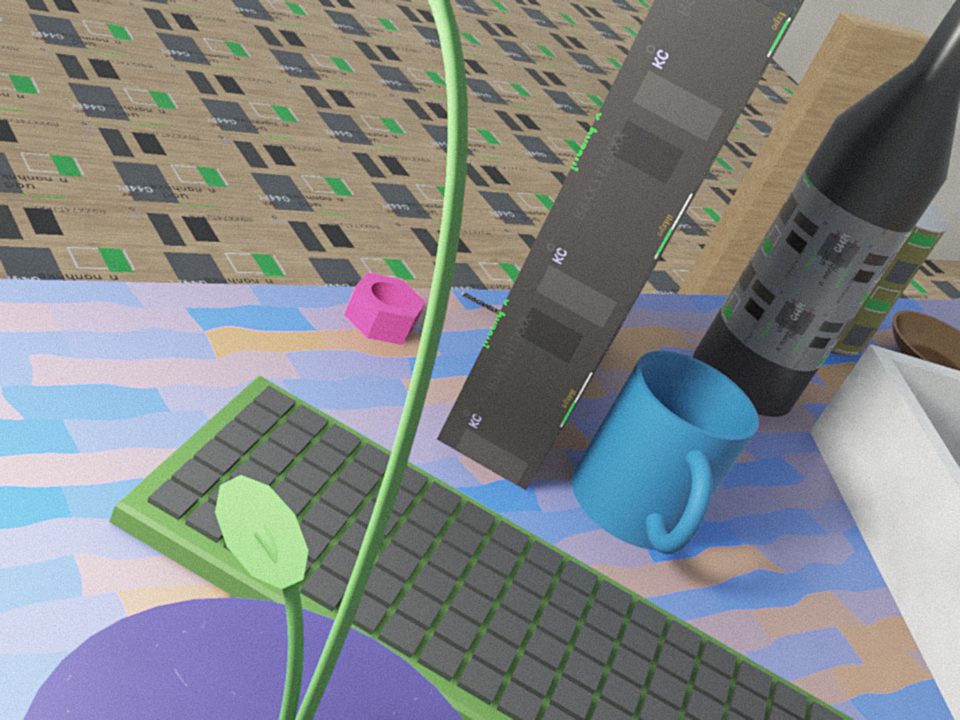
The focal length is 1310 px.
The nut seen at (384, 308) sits 29.2 inches from the camera.
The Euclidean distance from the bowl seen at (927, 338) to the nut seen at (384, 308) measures 20.7 inches.
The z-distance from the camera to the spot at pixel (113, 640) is 14.0 inches.
